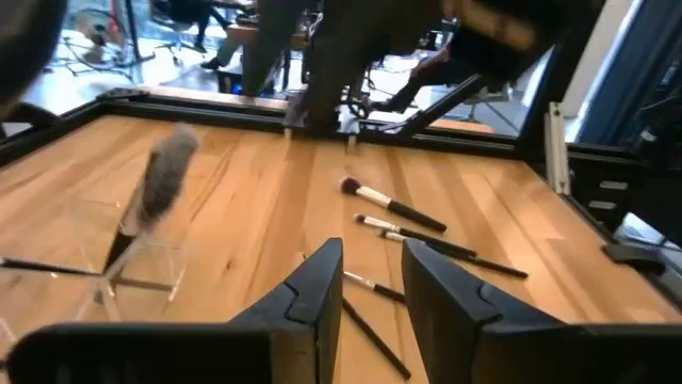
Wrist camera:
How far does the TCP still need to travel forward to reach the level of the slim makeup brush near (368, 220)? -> roughly 0.256 meters
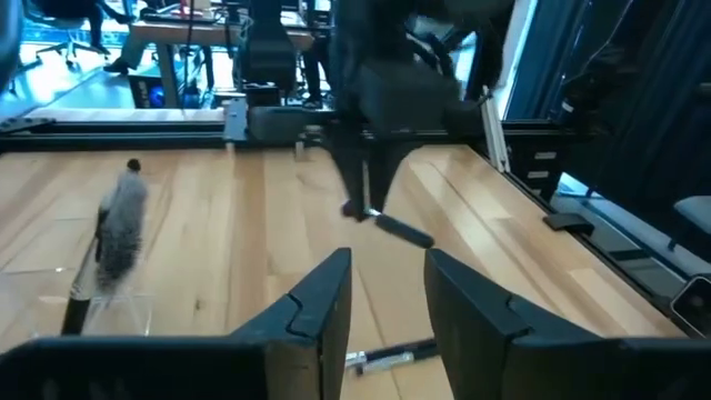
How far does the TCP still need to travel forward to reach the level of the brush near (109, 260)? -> roughly 0.070 meters
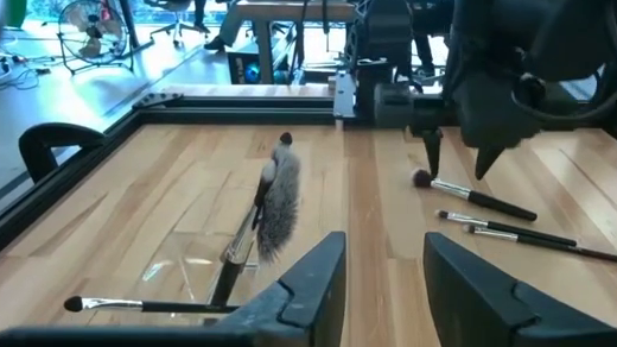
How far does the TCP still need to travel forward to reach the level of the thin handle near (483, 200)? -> roughly 0.288 meters
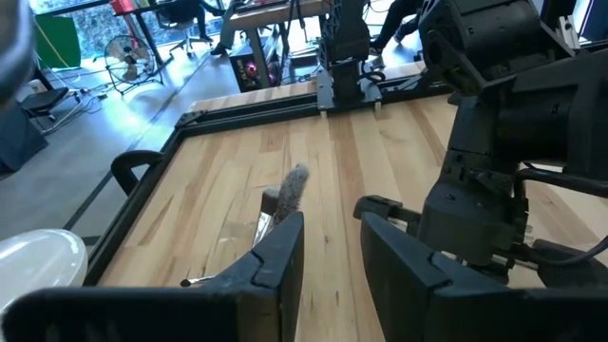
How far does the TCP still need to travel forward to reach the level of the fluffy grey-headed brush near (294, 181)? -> roughly 0.153 meters
